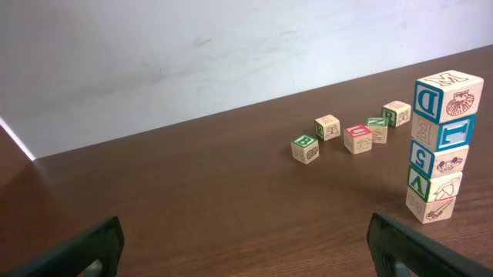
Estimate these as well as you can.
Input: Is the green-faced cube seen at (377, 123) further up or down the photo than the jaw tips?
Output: up
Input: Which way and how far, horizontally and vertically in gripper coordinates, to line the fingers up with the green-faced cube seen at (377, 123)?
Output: 19.8 cm to the right; 7.3 cm down
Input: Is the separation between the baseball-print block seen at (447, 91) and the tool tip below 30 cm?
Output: yes
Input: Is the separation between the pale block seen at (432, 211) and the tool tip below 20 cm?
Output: no
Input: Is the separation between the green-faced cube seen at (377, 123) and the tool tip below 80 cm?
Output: yes
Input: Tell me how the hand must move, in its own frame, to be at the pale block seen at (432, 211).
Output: 18.8 cm to the right; 10.4 cm down; 12.2 cm forward
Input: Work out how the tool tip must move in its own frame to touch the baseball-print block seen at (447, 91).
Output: 14.7 cm to the right; 2.4 cm up; 10.8 cm forward
